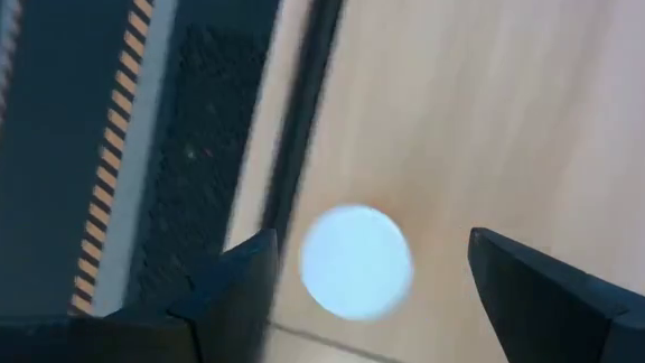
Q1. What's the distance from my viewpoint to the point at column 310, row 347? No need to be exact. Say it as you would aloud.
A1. Twenty-seven centimetres

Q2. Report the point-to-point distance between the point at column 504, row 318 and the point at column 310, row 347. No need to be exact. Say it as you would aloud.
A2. Twenty-one centimetres

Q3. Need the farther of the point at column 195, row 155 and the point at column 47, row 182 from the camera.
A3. The point at column 47, row 182

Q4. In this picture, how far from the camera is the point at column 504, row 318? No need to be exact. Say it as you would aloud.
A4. Nine centimetres

